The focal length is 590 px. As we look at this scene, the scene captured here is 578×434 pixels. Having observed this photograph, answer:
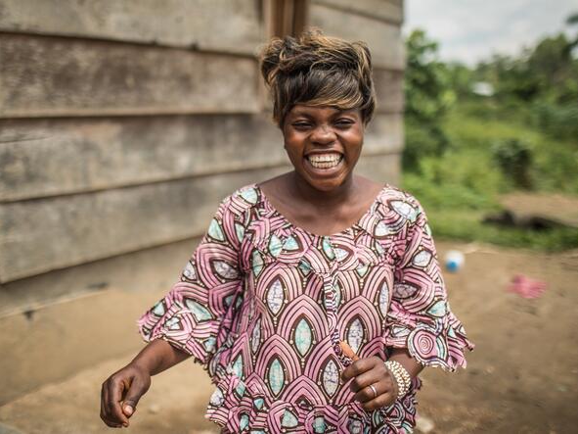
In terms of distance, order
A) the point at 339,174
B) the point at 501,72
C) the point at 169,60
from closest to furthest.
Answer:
the point at 339,174
the point at 169,60
the point at 501,72

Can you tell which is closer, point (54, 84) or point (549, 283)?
point (54, 84)

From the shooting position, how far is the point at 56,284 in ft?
10.5

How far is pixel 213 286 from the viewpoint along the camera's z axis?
1.59 metres

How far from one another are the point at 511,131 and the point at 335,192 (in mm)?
15397

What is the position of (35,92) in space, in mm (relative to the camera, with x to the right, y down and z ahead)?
(-1231, -604, 2888)

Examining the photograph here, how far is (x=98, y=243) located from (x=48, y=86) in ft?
2.94

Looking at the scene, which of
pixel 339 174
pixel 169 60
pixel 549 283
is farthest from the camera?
pixel 549 283

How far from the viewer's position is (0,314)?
2933mm

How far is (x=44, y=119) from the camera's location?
2.97 metres

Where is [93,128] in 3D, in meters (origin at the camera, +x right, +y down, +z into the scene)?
(-1.06, -0.48, 3.21)

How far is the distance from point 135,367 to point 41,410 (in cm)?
186

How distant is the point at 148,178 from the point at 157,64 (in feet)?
2.22

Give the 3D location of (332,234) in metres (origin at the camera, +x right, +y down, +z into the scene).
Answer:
(0.11, 0.05, 1.52)

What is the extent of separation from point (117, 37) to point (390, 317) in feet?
7.91

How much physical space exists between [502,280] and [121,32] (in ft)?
12.6

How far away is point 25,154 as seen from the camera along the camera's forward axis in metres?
2.91

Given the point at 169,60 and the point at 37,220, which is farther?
the point at 169,60

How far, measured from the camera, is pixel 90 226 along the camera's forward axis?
3.29 meters

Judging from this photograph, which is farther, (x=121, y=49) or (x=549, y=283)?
(x=549, y=283)

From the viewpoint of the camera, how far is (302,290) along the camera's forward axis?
58.7 inches

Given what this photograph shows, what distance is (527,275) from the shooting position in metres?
5.44

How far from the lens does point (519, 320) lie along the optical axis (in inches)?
173
